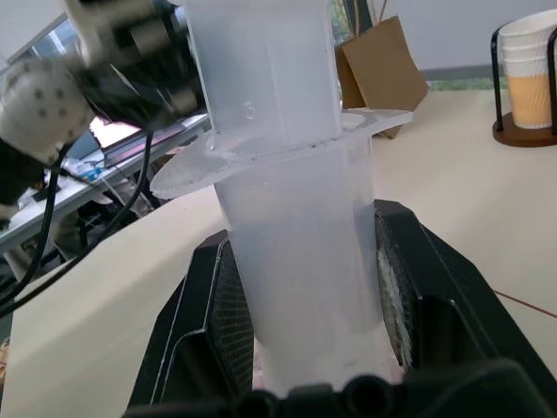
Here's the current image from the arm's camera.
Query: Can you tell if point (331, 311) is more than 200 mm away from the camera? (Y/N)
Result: N
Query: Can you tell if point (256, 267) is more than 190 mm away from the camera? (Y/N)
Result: N
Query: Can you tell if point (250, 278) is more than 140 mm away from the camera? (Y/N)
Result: N
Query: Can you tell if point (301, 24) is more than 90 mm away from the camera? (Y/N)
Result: N
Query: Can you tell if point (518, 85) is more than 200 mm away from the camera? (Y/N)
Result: Y
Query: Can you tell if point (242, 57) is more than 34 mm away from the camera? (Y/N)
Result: Y
